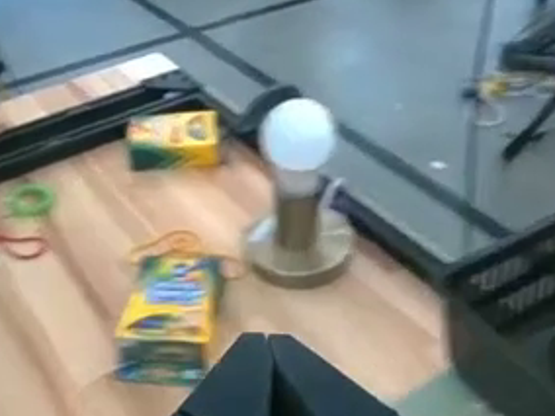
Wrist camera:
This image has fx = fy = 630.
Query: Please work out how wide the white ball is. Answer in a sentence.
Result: Edge to edge, the white ball spans 0.058 m.
